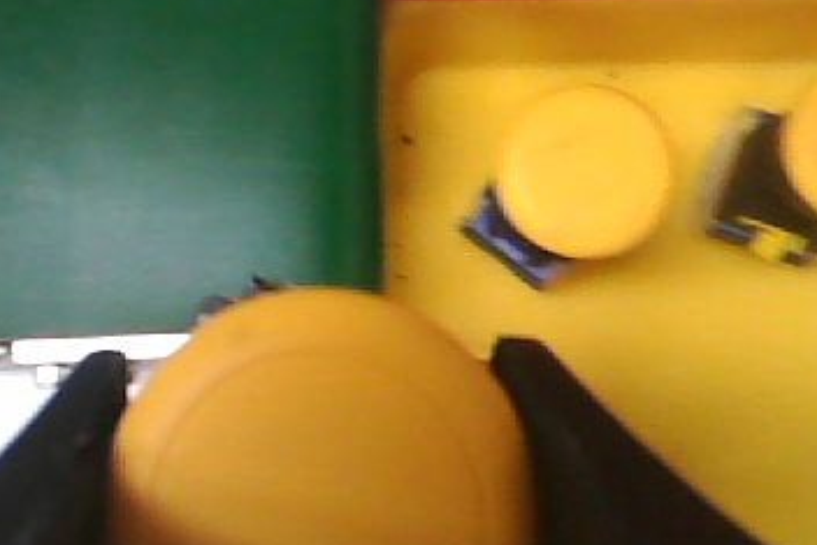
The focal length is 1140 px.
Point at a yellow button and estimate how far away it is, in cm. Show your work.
Pixel: (323, 497)
Endpoints: (112, 496), (530, 496)
Size in pixels = 530 - 112 = 418 px
Actual size ≈ 3.4 cm
Depth = focal length · actual size / size in pixels = 1140 · 3.4 / 418 = 9.3 cm
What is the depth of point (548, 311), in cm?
30.8
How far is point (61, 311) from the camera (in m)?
0.244
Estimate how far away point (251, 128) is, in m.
0.251
